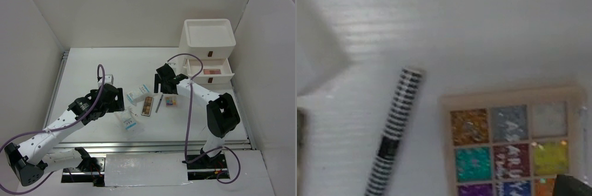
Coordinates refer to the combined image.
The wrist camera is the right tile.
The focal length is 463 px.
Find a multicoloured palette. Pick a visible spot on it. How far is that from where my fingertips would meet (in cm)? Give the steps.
Where the fingertips would meet: pixel (419, 187), depth ~ 14.9 cm
Multicoloured palette: pixel (512, 157), depth ~ 22.9 cm
Forward = object depth - fingertip depth = 22.9 - 14.9 = 8.0 cm
Right of the fingertips ~ 4.3 cm
Down from the fingertips ~ -0.4 cm
Total distance = sqrt(forward**2 + right**2 + down**2) = sqrt(8.0**2 + 4.3**2 + (-0.4)**2) = 9.1 cm
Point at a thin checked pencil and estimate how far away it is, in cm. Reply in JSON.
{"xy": [378, 184], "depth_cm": 23.2}
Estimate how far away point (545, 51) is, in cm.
22.0
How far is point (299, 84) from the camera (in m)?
0.223
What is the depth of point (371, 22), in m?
0.220
